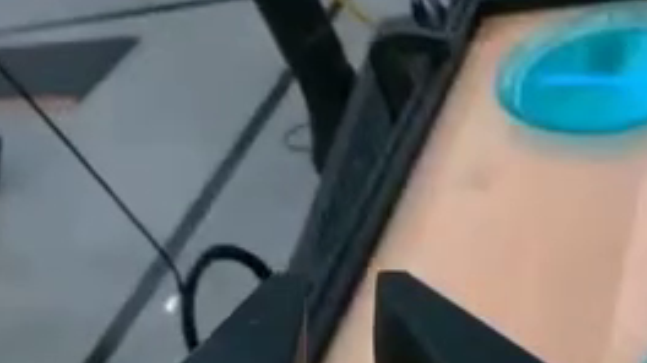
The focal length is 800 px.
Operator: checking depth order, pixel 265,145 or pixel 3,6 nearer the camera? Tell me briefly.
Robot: Pixel 265,145 is closest.
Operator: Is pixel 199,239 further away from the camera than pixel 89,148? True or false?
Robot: False
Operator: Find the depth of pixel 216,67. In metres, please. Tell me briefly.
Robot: Around 2.94 metres.
